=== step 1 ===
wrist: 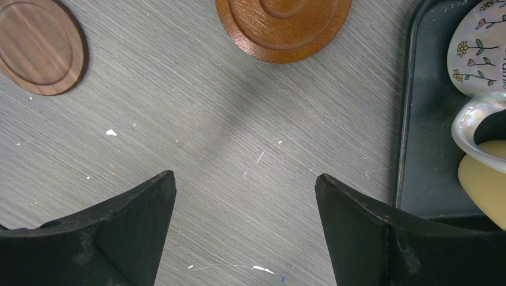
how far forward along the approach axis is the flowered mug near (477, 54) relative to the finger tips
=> 85 mm
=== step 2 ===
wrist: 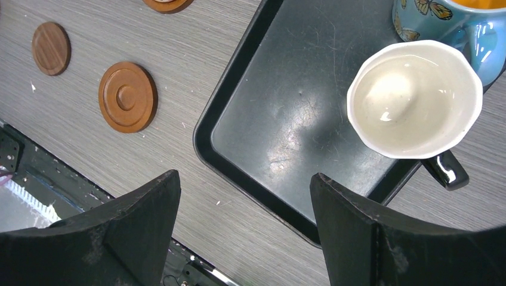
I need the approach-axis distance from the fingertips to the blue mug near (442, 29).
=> 111 mm
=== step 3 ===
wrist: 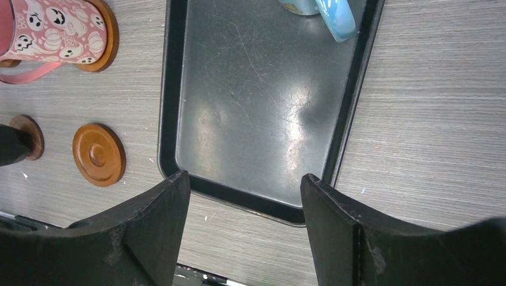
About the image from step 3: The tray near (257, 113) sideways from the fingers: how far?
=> right: 13 mm
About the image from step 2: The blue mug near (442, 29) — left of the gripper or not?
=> no
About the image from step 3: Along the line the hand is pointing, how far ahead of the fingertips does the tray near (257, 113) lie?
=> 160 mm
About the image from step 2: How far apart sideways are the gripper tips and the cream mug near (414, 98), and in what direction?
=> right: 174 mm
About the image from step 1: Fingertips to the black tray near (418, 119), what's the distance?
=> 190 mm
